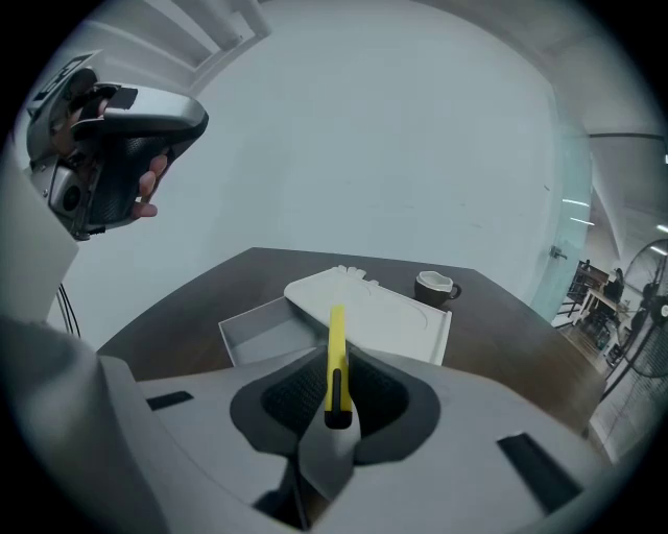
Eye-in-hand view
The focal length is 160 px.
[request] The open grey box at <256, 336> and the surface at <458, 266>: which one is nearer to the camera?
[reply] The open grey box at <256, 336>.
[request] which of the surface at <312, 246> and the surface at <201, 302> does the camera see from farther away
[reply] The surface at <312, 246>.
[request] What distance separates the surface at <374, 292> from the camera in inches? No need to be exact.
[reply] 12 in.
